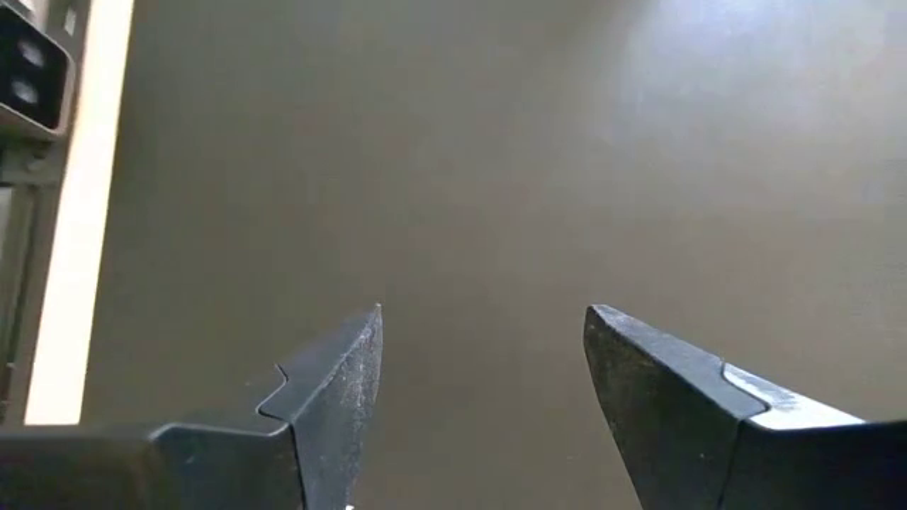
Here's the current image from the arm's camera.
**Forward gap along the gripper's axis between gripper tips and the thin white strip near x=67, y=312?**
Around 10.2 cm forward.

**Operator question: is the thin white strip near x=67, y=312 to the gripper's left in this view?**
yes

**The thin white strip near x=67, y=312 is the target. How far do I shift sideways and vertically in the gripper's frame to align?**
Move 19.8 cm left and 4.7 cm down.

